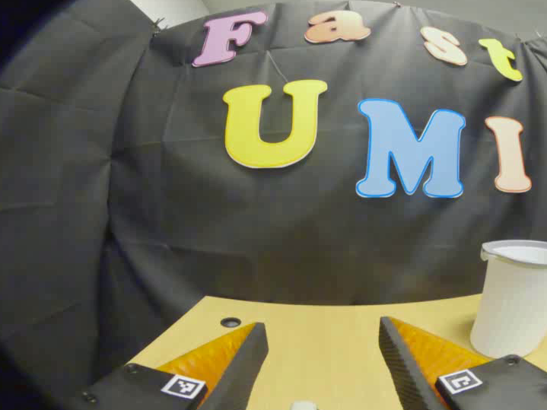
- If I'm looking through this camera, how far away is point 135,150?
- Its depth is about 83.6 centimeters.
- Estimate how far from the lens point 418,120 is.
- It's about 62.3 centimeters away.
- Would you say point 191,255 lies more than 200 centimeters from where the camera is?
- No.
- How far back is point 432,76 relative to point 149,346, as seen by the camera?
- Point 432,76 is farther by 19.1 centimeters.
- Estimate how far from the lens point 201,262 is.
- Roughly 76.4 centimeters.
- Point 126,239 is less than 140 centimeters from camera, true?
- Yes.
